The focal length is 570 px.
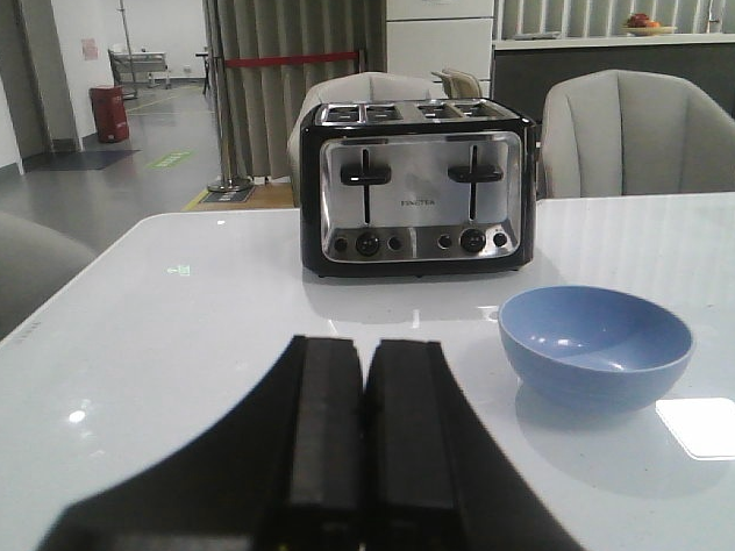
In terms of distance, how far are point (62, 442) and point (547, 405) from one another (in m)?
0.352

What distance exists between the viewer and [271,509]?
0.068 metres

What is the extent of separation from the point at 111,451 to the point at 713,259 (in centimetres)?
66.3

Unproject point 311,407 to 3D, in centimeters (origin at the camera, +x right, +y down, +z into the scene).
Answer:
(-0.9, 2.1, 9.2)

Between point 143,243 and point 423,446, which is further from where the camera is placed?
point 143,243

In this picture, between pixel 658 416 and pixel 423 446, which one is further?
pixel 658 416

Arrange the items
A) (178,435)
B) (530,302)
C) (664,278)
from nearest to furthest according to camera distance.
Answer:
(178,435) < (530,302) < (664,278)

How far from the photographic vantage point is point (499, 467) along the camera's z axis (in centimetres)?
8.0

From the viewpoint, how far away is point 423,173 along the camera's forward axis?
0.601 metres

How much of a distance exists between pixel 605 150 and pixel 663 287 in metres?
0.860

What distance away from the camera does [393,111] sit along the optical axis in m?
0.702

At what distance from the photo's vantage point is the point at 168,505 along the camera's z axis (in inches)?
2.58

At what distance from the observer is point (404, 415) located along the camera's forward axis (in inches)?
3.53

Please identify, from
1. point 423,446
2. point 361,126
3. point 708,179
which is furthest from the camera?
point 708,179

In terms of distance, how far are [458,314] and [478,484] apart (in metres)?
0.501

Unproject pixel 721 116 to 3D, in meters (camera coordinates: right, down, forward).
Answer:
(0.805, -0.361, 1.292)

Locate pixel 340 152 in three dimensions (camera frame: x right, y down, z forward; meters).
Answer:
(-0.029, -0.128, 0.591)

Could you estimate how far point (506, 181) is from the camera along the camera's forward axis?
1.979 feet

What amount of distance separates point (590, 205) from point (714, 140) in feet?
2.077

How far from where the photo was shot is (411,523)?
0.236 feet

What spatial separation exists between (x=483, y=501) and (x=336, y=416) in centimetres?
2.6

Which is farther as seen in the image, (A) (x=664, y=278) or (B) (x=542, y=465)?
(A) (x=664, y=278)

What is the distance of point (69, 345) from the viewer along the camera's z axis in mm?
540
